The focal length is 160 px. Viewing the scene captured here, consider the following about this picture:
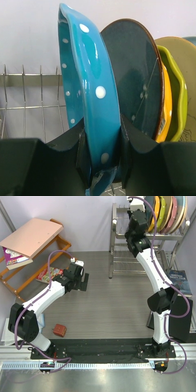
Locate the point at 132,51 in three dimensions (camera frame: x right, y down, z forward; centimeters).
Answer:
(4.0, -5.5, 18.5)

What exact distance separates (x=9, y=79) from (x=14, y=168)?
12.20 inches

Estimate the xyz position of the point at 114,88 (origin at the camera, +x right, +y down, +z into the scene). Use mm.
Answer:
(10, -6, 100)

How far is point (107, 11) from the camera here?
0.282m

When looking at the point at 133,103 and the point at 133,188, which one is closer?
the point at 133,188

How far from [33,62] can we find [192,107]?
10.74 inches

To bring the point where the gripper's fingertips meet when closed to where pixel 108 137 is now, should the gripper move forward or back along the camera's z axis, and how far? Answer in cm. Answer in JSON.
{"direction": "back", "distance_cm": 4.9}

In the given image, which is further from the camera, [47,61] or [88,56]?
[47,61]

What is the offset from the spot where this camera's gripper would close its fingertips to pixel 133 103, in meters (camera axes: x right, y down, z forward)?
(0.034, -0.012, 0.035)

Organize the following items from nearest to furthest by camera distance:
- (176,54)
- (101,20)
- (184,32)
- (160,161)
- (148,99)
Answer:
(160,161), (148,99), (176,54), (101,20), (184,32)

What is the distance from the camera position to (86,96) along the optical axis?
0.092 meters

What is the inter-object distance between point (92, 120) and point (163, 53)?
0.150m

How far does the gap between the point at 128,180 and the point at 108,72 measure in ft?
0.198

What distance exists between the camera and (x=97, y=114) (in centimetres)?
9.5

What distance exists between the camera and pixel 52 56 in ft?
1.002

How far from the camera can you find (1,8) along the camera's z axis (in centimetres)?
22.9

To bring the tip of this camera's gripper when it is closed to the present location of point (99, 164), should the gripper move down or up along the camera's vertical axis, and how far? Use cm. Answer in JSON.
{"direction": "down", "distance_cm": 2.5}

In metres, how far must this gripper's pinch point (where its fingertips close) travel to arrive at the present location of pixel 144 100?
0.048

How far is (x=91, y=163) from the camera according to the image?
10.3cm

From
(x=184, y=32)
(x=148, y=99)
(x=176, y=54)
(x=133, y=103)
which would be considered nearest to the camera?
(x=148, y=99)

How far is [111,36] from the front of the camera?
22.3 cm

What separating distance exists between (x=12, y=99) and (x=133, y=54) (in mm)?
277

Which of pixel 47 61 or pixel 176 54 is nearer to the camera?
pixel 176 54

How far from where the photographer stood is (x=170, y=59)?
7.34 inches

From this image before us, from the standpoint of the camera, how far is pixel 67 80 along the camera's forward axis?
0.680 ft

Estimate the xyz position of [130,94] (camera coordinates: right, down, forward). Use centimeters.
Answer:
(3.9, -0.5, 18.8)

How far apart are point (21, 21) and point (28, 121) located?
0.245 metres
